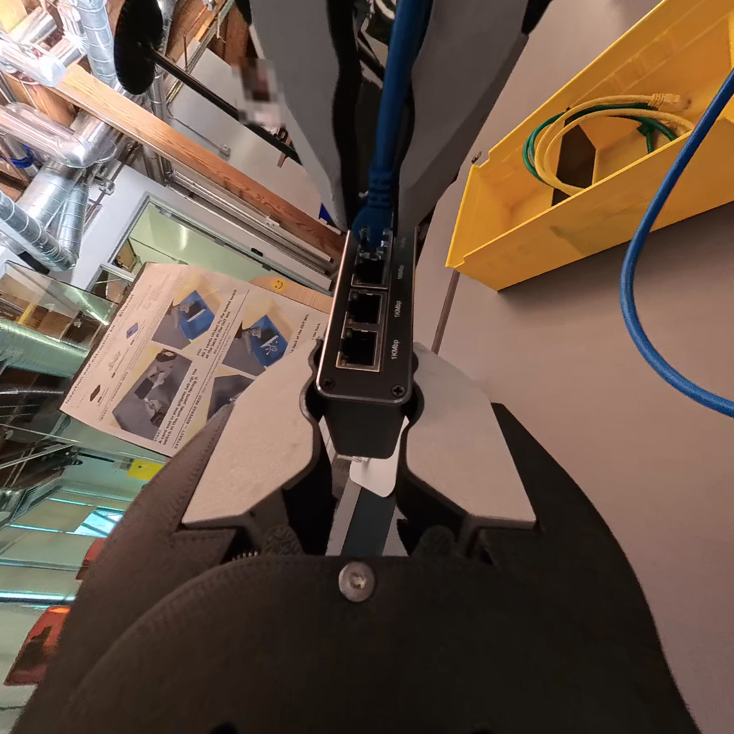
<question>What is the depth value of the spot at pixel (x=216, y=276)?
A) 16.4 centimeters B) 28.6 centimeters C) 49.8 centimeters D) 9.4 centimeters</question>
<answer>C) 49.8 centimeters</answer>
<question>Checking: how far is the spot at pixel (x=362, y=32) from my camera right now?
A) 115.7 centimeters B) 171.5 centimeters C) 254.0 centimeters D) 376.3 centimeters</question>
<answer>C) 254.0 centimeters</answer>
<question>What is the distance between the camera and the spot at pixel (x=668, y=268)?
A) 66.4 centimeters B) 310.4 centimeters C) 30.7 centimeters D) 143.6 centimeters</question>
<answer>C) 30.7 centimeters</answer>
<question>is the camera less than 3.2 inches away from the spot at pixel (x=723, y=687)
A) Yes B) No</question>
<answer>B) No</answer>
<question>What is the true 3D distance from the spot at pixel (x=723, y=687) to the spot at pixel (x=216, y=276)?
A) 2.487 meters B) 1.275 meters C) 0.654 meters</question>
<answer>C) 0.654 meters</answer>
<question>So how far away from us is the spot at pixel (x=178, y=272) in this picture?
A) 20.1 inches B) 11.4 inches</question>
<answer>A) 20.1 inches</answer>
